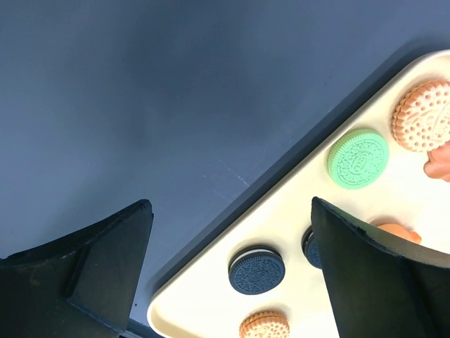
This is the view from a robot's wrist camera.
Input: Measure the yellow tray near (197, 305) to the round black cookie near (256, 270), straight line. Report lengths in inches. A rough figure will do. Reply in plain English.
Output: The distance from the yellow tray near (197, 305) to the round black cookie near (256, 270) is 3in.
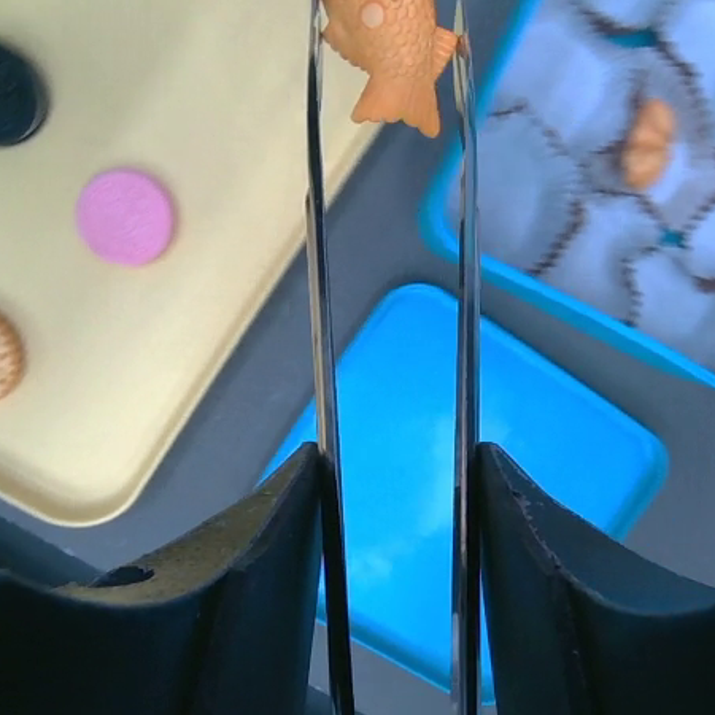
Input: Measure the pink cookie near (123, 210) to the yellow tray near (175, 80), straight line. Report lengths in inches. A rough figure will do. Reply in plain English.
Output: The distance from the pink cookie near (123, 210) to the yellow tray near (175, 80) is 3in.
